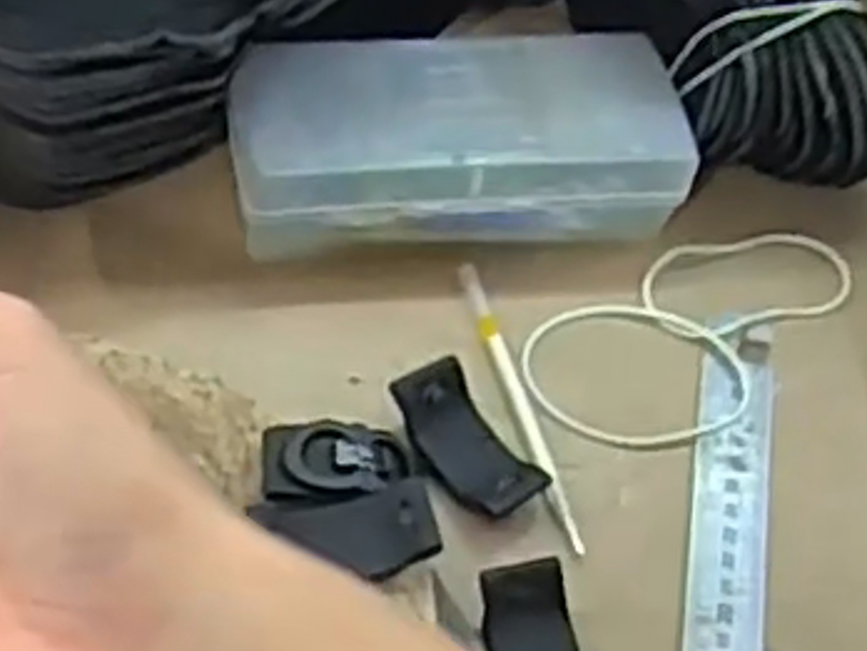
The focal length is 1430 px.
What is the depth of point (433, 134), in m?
0.51
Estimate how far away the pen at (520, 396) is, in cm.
49.8
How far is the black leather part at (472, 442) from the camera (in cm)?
47.8
